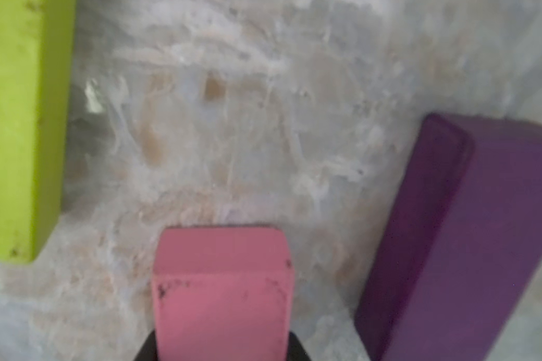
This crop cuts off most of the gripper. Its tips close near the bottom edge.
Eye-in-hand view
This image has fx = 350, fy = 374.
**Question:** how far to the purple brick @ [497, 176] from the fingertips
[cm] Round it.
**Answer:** 7

